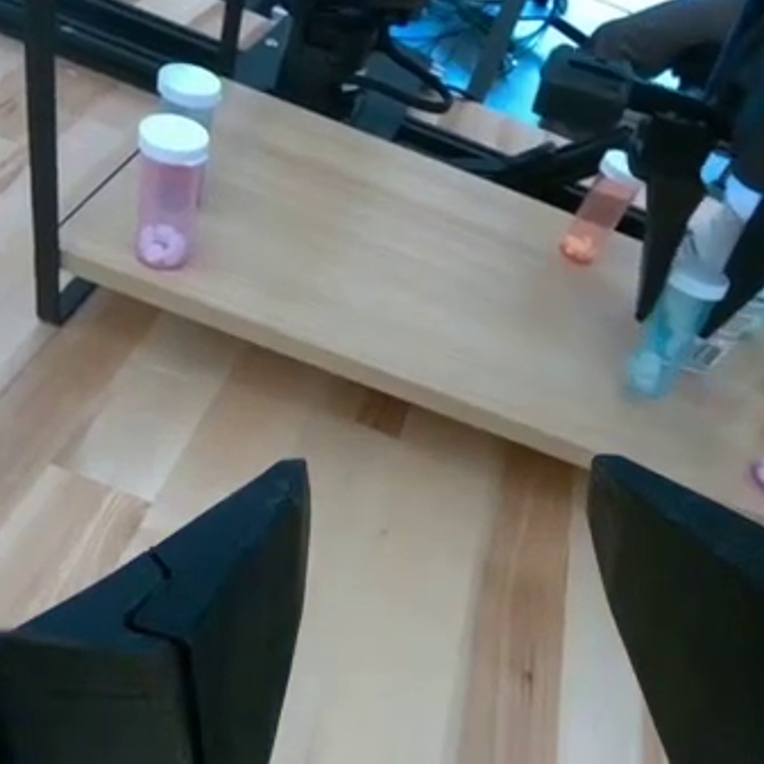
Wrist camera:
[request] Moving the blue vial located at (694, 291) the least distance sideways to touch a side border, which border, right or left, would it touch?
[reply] right
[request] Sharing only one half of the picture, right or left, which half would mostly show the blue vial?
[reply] right
